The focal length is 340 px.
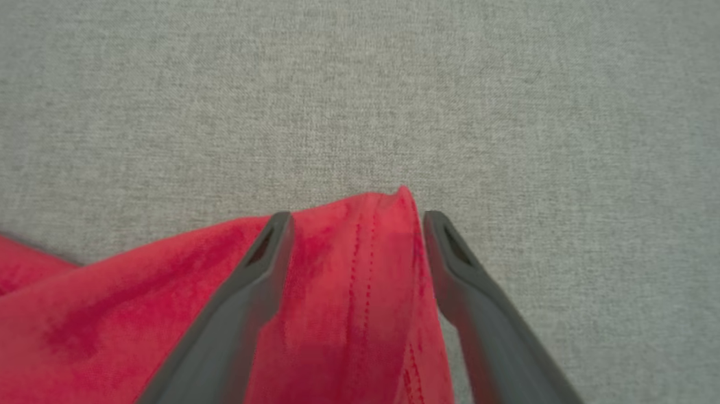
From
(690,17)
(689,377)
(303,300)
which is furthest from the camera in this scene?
(690,17)

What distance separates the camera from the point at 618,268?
0.137 m

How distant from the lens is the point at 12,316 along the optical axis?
95 millimetres

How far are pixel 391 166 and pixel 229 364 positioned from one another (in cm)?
9.0

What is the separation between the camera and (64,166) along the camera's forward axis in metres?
0.115

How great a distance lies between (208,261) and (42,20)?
0.421 feet

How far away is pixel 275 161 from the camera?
0.415 feet

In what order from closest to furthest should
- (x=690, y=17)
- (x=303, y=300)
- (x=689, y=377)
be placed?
(x=303, y=300)
(x=689, y=377)
(x=690, y=17)

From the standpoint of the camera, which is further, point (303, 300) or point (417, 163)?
point (417, 163)

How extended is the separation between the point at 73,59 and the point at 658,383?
26.1 cm

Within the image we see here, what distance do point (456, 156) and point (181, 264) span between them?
109mm

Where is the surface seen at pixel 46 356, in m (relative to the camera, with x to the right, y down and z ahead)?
(-0.097, 0.048, 0.097)

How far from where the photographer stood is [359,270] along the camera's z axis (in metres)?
0.112

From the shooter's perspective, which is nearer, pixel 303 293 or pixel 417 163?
pixel 303 293

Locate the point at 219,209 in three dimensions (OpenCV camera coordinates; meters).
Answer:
(-0.051, 0.003, 0.120)

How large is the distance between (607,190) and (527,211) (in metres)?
0.039

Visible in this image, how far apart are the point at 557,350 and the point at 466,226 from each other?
5.5cm

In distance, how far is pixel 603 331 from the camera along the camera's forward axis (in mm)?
131

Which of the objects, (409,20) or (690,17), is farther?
(690,17)

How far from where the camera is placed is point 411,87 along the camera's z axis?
0.465 ft

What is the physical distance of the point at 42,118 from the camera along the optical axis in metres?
0.118

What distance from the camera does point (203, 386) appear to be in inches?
2.27

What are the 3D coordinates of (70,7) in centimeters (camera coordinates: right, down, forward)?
(-12.4, -8.4, 13.2)
